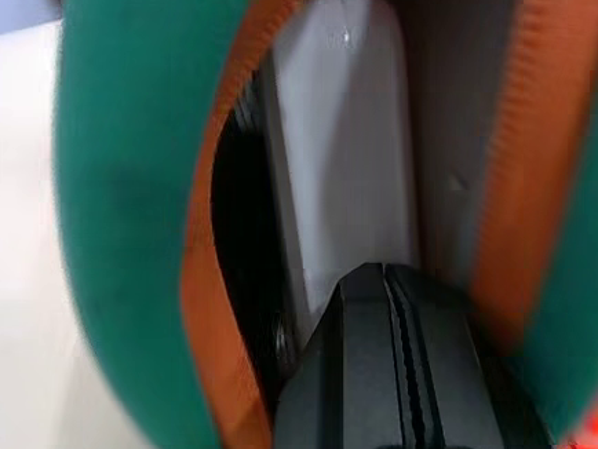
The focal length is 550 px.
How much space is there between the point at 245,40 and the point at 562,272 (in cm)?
4.8

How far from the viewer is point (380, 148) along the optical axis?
0.085m

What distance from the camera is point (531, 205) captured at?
0.065 meters

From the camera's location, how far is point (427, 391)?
6.2 cm

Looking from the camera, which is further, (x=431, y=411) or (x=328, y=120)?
(x=328, y=120)

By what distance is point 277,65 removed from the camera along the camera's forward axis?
0.078 metres

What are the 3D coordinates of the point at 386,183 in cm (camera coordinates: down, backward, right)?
(-0.6, -8.6, 1.4)

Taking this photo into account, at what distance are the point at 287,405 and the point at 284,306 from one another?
29mm

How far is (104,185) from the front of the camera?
6.8 cm

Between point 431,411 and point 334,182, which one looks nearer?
point 431,411

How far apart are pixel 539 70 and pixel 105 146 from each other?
5.3cm

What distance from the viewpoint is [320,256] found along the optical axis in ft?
0.289

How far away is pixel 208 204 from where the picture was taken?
2.83 inches

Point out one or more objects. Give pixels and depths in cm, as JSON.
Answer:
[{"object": "white box", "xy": [345, 152], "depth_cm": 8.4}]

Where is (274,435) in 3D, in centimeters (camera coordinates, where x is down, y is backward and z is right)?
(2.3, -6.0, -0.3)

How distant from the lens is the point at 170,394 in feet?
0.253

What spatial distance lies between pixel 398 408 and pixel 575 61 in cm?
4.5
